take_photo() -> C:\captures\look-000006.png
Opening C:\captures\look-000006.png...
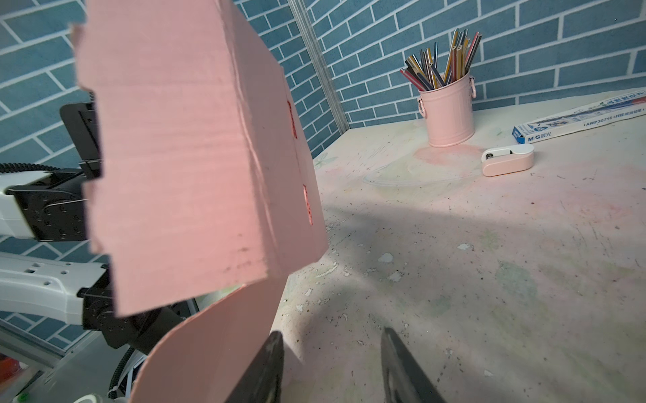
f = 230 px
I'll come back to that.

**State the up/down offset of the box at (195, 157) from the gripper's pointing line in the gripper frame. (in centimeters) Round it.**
up 7

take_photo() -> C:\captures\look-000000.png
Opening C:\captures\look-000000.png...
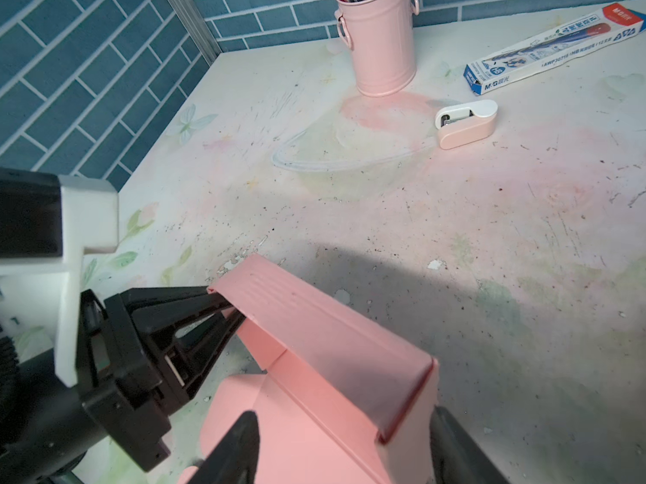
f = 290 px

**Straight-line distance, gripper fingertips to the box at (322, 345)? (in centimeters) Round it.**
5

